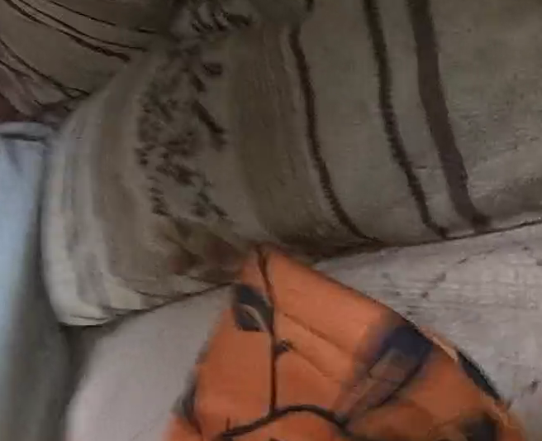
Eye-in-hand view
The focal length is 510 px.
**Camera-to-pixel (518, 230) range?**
3.9 inches, roughly.

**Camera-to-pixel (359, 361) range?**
3.8 inches, roughly.

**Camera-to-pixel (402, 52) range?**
4.2 inches, roughly.

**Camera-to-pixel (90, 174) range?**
8.3 inches, roughly.

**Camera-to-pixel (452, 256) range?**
4.3 inches, roughly.

